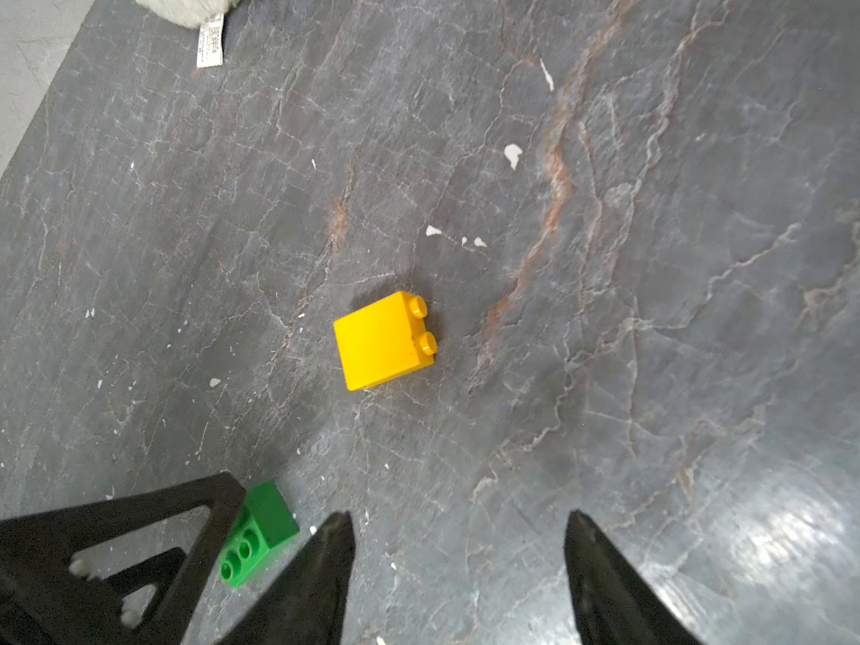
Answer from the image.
Is the small yellow two-stud brick at (387, 345)'s width under 30 mm? Answer yes or no.
Answer: No
Give me the range from the camera to the small green square brick at (265, 529).
Answer: 176 mm
Say the depth of the small yellow two-stud brick at (387, 345).
Answer: 159 mm
